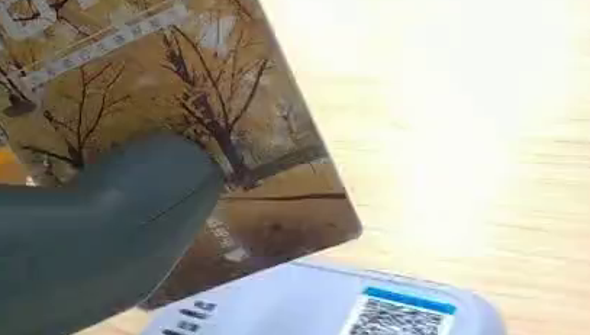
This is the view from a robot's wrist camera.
the depth at the surface at <396, 208>?
Depth: 23.9 cm.
the depth at the surface at <247, 303>?
Depth: 16.2 cm.
the depth at the surface at <267, 334>?
Depth: 15.3 cm.
